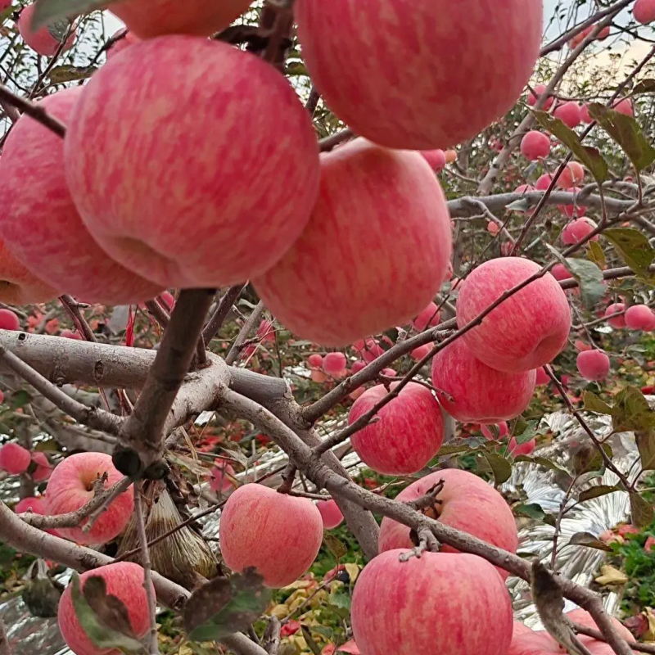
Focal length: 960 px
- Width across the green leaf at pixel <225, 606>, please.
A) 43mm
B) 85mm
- A) 43mm
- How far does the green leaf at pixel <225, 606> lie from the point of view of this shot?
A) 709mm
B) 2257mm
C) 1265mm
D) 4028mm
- A) 709mm
